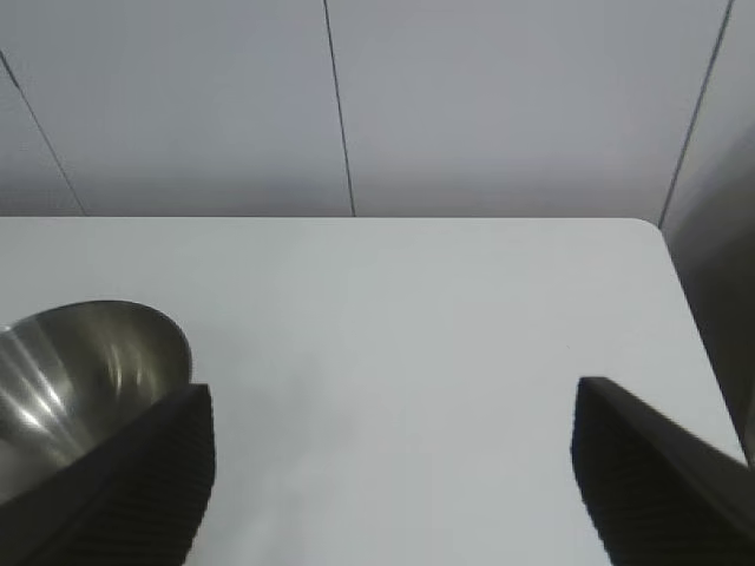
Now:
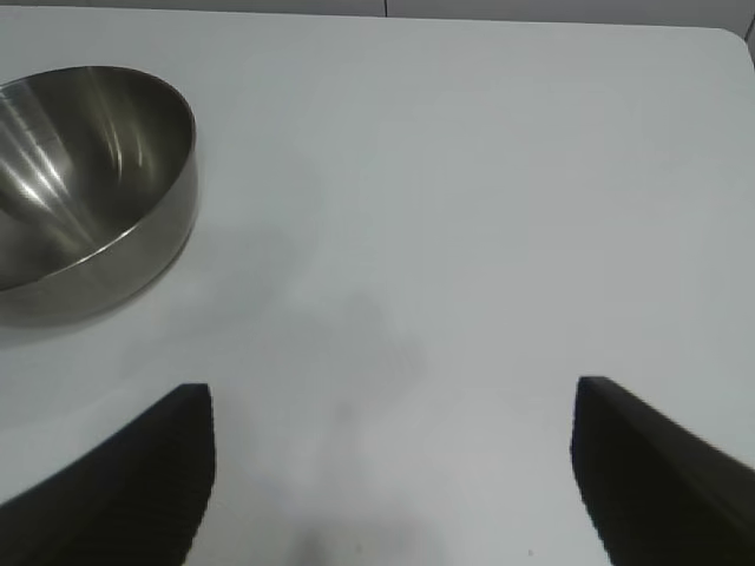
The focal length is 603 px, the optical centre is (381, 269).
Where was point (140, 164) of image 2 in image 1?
[139, 381]
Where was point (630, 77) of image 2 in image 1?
[569, 270]
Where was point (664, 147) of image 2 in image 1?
[604, 340]
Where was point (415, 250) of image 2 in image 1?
[394, 456]
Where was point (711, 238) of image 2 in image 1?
hidden
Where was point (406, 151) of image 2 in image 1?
[379, 351]
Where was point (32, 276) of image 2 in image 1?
out of view
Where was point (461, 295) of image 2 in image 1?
[439, 503]
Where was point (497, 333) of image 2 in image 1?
[474, 543]
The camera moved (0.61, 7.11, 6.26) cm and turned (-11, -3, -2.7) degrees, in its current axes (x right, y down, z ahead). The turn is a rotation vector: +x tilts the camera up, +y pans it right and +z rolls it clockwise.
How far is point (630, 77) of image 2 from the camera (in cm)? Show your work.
Same point in image 1: (569, 270)
Lens distortion: small
Corrected for the turn = (569, 270) rotated by (11, 3, 2.7) degrees = (610, 162)
Parallax in y = 162 - 77 = 85 px
Pixels from centre = 162 - 269 = -107 px
Depth = (focal length * move down - pixels from centre * move ahead) / parallax = (603 * 7.11 - (-107) * 6.26) / 85 = (4287.33 - (-669.82)) / 85 = 4957.15 / 85 = 58.3 cm
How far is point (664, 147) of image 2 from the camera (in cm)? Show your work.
Same point in image 1: (604, 340)
Lens distortion: small
Corrected for the turn = (604, 340) rotated by (11, 3, 2.7) degrees = (638, 235)
Parallax in y = 235 - 147 = 88 px
Pixels from centre = 235 - 269 = -34 px
Depth = (focal length * move down - pixels from centre * move ahead) / parallax = (603 * 7.11 - (-34) * 6.26) / 88 = (4287.33 - (-212.84)) / 88 = 4500.17 / 88 = 51.1 cm
